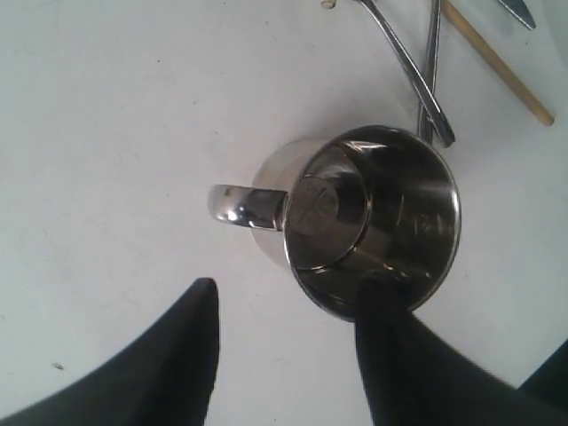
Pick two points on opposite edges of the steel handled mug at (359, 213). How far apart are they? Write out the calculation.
Physical size: about 11.2 cm
Edges: (282, 147), (441, 282)
Size in the image = sqrt((441 - 282)^2 + (282 - 147)^2) = 209 px
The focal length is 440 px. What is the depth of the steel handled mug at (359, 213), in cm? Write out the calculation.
Depth = focal length * physical size / size in the image = 440 * 11.2 / 209 = 23.6 cm
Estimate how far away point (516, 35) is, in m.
0.30
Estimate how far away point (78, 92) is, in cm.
22.4
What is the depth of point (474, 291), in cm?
29.3
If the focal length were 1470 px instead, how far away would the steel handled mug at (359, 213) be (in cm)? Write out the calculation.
Depth = focal length * physical size / size in the image = 1470 * 11.2 / 209 = 78.8 cm
